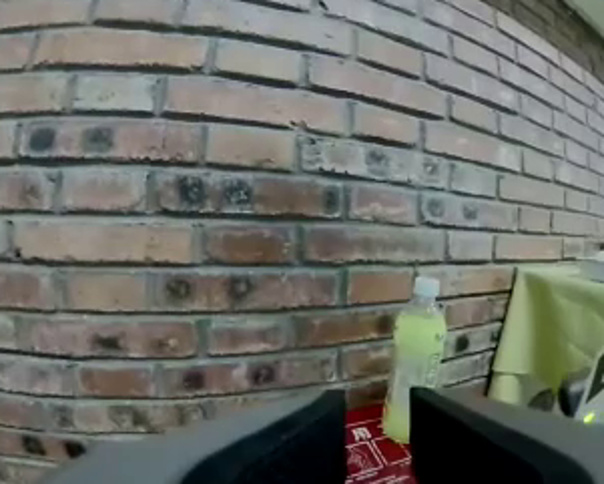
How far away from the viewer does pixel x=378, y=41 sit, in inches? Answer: 15.7 inches.
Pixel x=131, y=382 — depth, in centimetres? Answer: 36.0 centimetres.
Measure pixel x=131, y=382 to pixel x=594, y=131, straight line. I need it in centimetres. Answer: 110.3 centimetres.
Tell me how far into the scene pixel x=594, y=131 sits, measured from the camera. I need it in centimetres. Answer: 54.4 centimetres.
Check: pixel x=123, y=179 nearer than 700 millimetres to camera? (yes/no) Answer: Yes.
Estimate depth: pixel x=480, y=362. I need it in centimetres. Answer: 48.8 centimetres.
